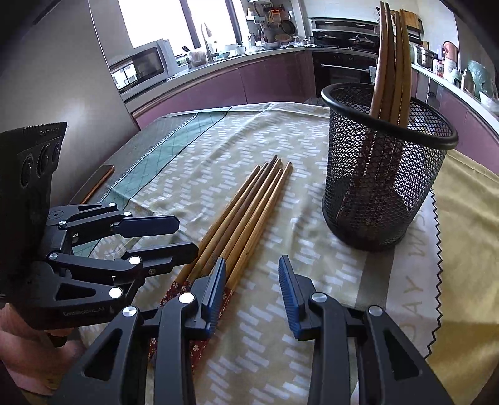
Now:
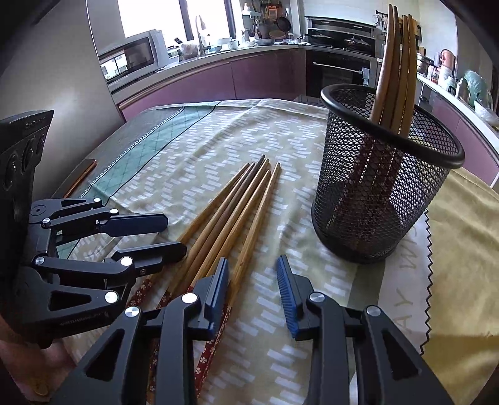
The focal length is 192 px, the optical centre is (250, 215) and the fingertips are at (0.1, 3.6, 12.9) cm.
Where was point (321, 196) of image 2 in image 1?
[330, 188]
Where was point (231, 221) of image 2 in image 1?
[247, 216]
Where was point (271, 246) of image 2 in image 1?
[284, 237]
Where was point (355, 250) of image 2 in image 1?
[364, 237]
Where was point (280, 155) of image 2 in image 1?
[292, 154]
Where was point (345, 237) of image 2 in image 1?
[354, 225]
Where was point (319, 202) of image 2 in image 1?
[328, 194]
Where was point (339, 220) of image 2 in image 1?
[347, 209]
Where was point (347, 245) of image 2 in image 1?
[356, 232]
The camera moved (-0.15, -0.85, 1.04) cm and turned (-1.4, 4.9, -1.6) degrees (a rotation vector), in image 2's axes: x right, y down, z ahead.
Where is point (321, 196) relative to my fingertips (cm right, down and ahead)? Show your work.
In image 1: (330, 188)
Lens distortion: too large to triangulate
Depth by eye ≈ 12.1 cm
Right of the camera ≈ 4.7 cm
Down from the camera ≈ -1.3 cm
From the fingertips = (right, down, depth) - fingertips = (4.7, -1.3, 12.1) - (0.1, 3.6, 12.9) = (4.6, -4.9, -0.8) cm
Between the fingers? no
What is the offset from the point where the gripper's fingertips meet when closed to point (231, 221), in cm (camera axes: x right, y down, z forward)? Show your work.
In image 1: (247, 216)
Lens distortion: small
Without the rotation = (247, 216) rotated by (1.4, -4.9, 1.6) degrees = (231, 211)
Parallax in y = 211 - 221 = -10 px
Pixels from centre = 211 - 215 = -4 px
Depth = (focal length * move down - pixels from centre * move ahead) / parallax = (192 * (-0.85) - (-4) * 1.04) / (-10) = (-163.2 - (-4.16)) / (-10) = -159.04 / (-10) = 15.9 cm
Right of the camera = (x - centre x) * depth / focal length = (231 - 250) * 15.9 / 192 = -1.6 cm
Down from the camera = (y - centre y) * depth / focal length = (221 - 215) * 15.9 / 192 = 0.5 cm
From the fingertips = (right, down, depth) - fingertips = (-1.6, 0.5, 15.9) - (0.1, 3.6, 12.9) = (-1.7, -3.1, 3.0) cm
Between the fingers? no
